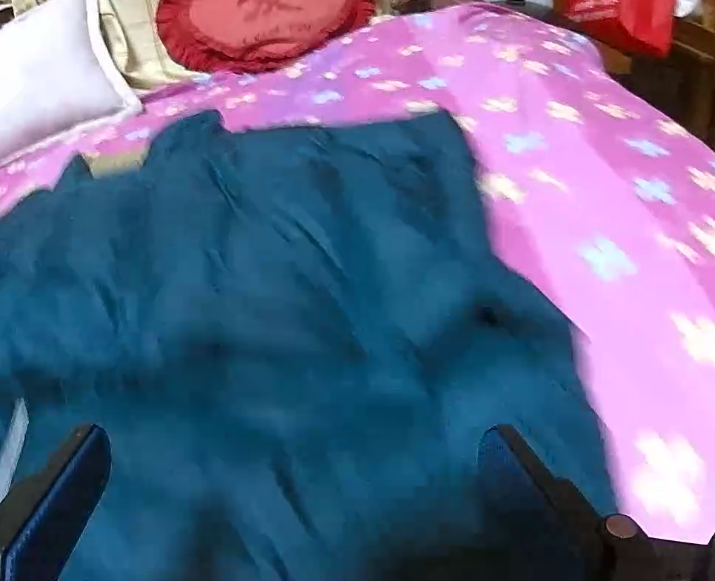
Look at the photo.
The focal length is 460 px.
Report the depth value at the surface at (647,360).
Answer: Depth: 21.2 cm.
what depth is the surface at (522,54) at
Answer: The surface at (522,54) sits about 53.6 cm away.
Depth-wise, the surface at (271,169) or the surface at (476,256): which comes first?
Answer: The surface at (476,256).
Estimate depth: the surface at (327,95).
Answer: Around 55.2 cm.
